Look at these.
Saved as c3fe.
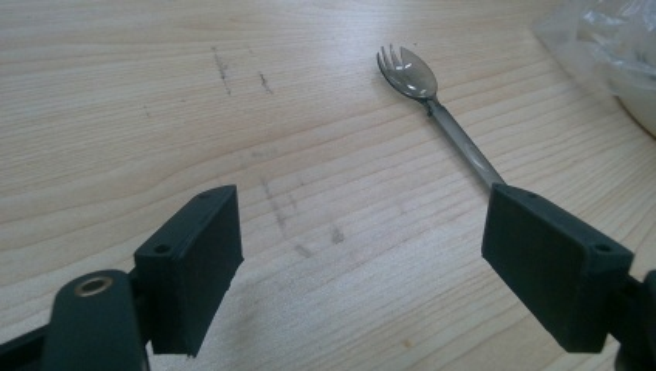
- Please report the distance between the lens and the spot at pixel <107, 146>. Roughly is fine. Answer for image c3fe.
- 16 cm
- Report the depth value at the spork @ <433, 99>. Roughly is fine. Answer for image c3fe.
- 20 cm
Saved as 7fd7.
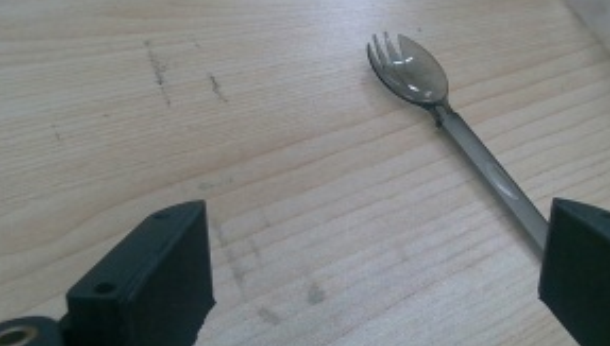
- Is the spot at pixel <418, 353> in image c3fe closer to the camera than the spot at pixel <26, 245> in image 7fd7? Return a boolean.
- true
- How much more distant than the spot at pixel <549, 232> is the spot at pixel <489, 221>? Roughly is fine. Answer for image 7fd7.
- 8 cm
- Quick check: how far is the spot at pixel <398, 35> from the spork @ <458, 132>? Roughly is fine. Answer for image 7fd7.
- 7 cm
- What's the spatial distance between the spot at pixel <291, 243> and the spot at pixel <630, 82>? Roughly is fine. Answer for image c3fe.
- 22 cm
